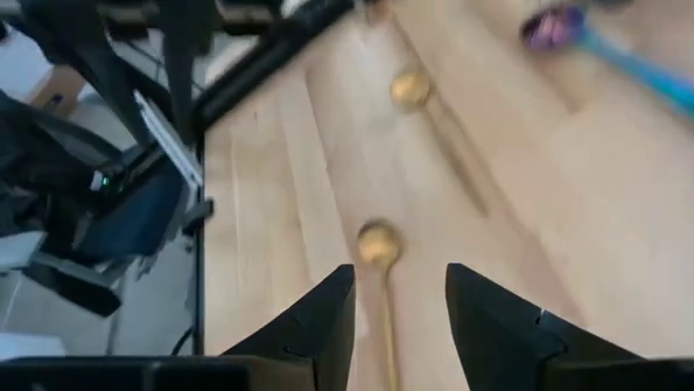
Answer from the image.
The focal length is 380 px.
Counting only the direction the gripper points, the gold spoon seen at (379, 239) is ahead of the jaw tips by 0.18 m.
The camera depth at the iridescent spoon seen at (555, 29) is 0.30 m.
In this camera frame, the fingers aim at the iridescent spoon seen at (555, 29) once they move up.
Laterally, the iridescent spoon seen at (555, 29) lies away from the gripper tips by 0.14 m to the right.
